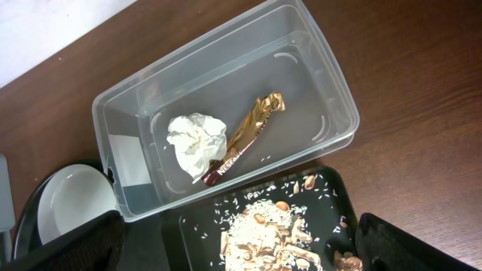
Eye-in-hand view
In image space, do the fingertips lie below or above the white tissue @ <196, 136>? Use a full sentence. The fingertips appear below the white tissue @ <196, 136> in the camera image.
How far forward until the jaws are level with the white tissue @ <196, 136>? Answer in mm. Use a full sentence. To be level with the white tissue @ <196, 136>, the gripper must still advance 250 mm.
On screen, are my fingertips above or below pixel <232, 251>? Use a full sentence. The fingertips appear above pixel <232, 251> in the camera image.
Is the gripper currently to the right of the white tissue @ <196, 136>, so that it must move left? Yes
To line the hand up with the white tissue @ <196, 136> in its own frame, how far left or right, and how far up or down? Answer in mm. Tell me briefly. The gripper should go 62 mm left and 78 mm down.
